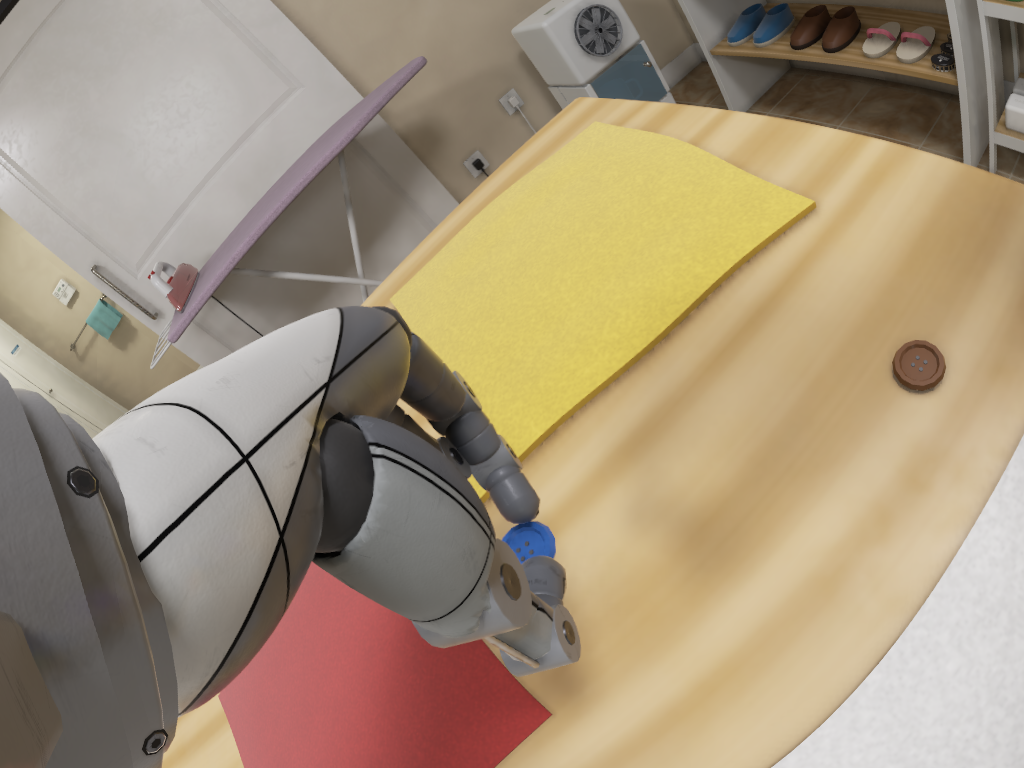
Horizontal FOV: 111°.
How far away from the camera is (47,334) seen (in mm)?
3036

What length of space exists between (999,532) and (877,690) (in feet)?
0.218

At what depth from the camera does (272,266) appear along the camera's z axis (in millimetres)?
1747

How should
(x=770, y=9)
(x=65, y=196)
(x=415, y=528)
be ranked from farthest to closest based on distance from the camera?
(x=770, y=9), (x=65, y=196), (x=415, y=528)

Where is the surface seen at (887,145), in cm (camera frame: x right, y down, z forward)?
(21.7, -13.8, 22.9)

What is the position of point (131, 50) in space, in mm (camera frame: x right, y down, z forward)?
(-1223, -1072, 1143)

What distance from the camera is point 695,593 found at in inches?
7.10

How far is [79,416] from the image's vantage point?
2868mm

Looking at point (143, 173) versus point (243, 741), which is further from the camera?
point (143, 173)

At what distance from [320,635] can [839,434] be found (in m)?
0.293

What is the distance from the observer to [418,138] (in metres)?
1.827

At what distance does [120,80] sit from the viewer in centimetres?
117.4

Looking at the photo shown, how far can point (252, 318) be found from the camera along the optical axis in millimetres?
1796

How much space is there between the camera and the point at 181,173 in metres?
1.433

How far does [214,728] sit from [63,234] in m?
1.823

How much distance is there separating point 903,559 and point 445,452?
16.5 cm

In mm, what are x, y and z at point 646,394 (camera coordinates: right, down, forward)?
(64, 5, 245)

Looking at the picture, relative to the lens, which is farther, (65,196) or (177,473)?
(65,196)

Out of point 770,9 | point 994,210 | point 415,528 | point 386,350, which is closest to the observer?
point 415,528

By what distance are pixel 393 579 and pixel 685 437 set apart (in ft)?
0.537

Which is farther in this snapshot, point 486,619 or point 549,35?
point 549,35

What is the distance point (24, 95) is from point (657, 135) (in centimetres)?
196.6

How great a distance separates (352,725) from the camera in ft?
0.750
